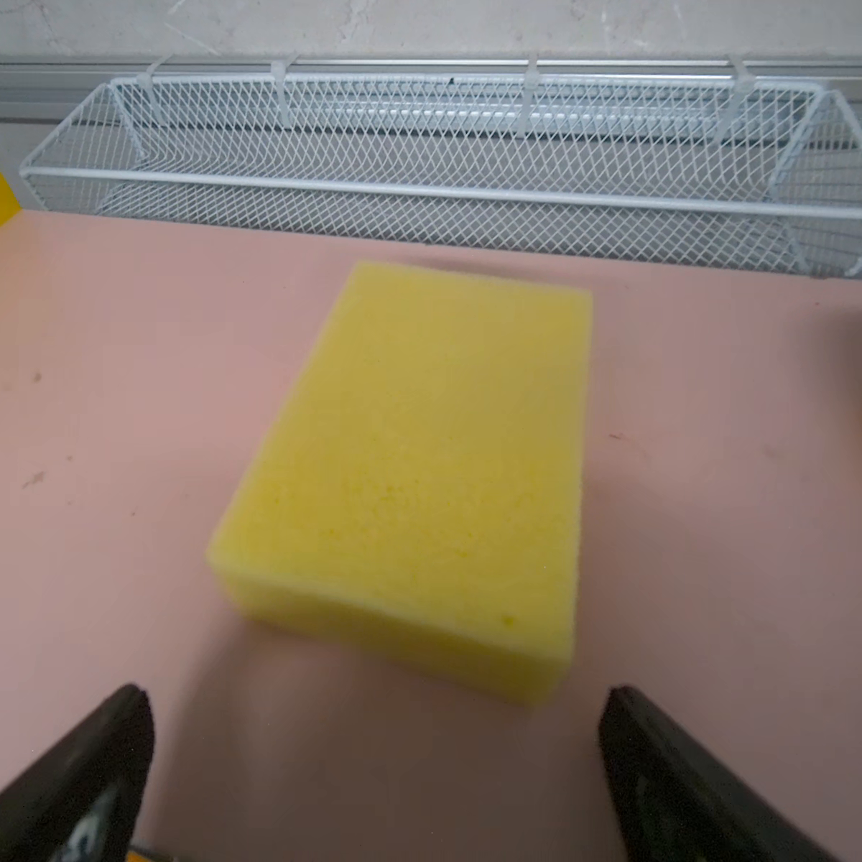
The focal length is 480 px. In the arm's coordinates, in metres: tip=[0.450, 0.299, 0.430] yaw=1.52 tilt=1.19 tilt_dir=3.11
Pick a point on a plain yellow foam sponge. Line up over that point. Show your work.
Plain yellow foam sponge: pixel (414, 479)
Where the gripper would land: (388, 714)
Error right in the picture ≈ 0.006 m
Error up in the picture ≈ 0.033 m
Picture right, in the arm's axes = (cos(yaw), sin(yaw)) = (cos(1.52), sin(1.52)) = (0.051, 0.999)
Picture up, in the arm's axes = (-sin(yaw), cos(yaw)) = (-0.999, 0.051)
Move = error right · picture right + error up · picture up = 0.006 · (0.051, 0.999) + 0.033 · (-0.999, 0.051) = (-0.033, 0.008) m
Goal = tip + move = (0.450, 0.299) + (-0.033, 0.008) = (0.417, 0.307) m
Distance to move = √((-0.033)² + 0.008²) = 0.034 m
Lined up before the move (within 0.02 m)? 0.034 ≥ 0.02, so no
